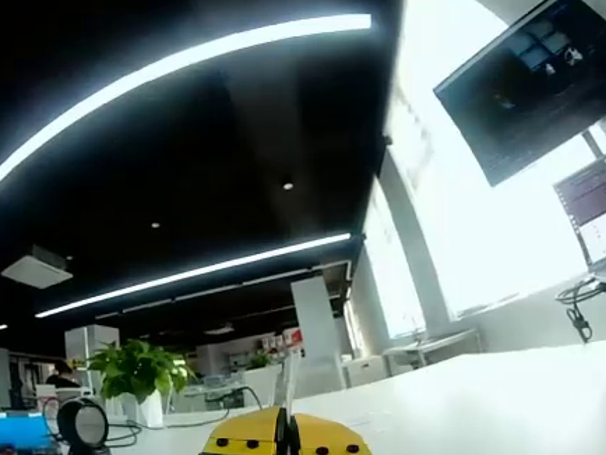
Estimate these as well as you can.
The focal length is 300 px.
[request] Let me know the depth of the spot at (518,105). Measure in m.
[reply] 0.57
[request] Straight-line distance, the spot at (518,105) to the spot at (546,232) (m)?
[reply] 0.73
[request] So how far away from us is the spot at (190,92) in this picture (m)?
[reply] 1.99
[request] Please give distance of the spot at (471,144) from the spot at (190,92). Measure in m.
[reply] 2.01
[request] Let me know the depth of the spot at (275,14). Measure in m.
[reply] 1.49
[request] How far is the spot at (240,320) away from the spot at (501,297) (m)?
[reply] 4.65
